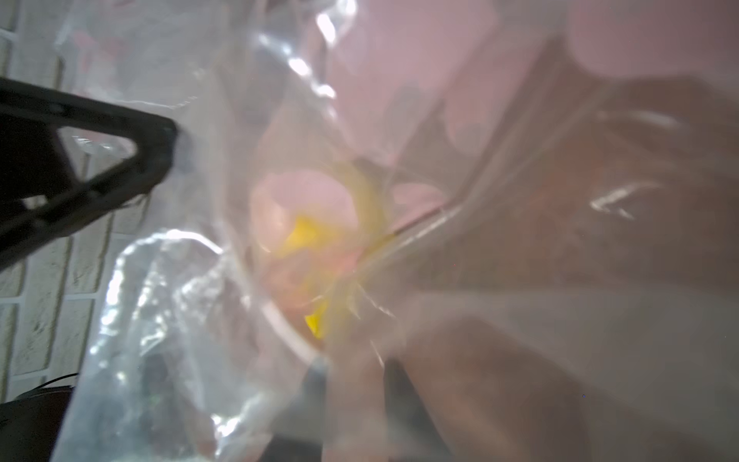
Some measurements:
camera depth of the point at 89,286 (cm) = 48
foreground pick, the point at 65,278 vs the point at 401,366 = point at 401,366
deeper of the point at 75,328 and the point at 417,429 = point at 75,328
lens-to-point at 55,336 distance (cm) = 47
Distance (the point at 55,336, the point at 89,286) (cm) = 10
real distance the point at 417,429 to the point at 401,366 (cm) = 2
